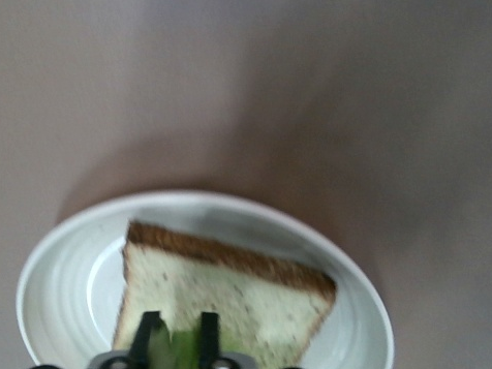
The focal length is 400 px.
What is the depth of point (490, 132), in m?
0.160
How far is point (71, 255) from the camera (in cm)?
20.3
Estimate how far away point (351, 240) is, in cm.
19.5
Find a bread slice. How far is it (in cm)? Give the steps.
Position in the image: (273, 303)
Edge pixels: (127, 285), (322, 322)
Size in the image = sqrt((322 - 127)^2 + (322 - 285)^2) = 198 px
Physical size: about 10.2 cm
Depth = focal length * physical size / size in the image = 400 * 10.2 / 198 = 20.6 cm
